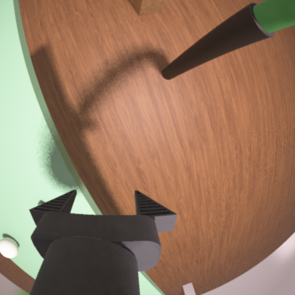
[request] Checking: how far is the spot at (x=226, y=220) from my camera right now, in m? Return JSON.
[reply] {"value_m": 1.50}
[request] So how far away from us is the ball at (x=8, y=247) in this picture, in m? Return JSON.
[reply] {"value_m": 0.21}
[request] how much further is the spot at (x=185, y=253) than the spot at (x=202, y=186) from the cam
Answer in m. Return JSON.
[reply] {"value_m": 0.31}
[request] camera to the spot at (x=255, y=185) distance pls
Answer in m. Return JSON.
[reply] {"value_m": 1.42}
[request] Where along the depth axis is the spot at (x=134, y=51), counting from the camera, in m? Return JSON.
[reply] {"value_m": 0.89}
